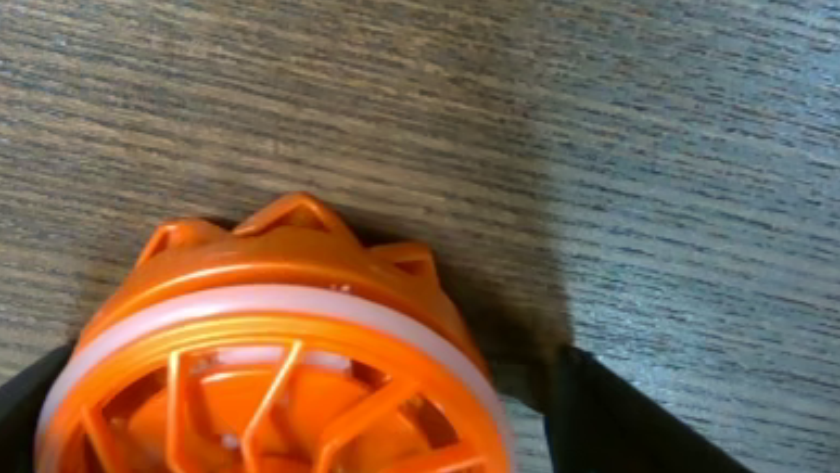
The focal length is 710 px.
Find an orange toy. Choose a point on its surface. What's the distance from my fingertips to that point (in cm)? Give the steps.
Where the fingertips would meet: pixel (318, 381), depth: about 9.5 cm
Orange toy: pixel (272, 391), depth: about 7.0 cm
Ahead = object depth - fingertip depth = 7.0 - 9.5 = -2.5 cm
Right of the fingertips: about -0.4 cm
Down from the fingertips: about -0.8 cm
Straight-line distance = sqrt(ahead^2 + right^2 + down^2) = sqrt((-2.5)^2 + (-0.4)^2 + (-0.8)^2) = 2.7 cm
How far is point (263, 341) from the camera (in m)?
0.068
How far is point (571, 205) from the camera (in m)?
0.088
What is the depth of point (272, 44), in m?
0.080
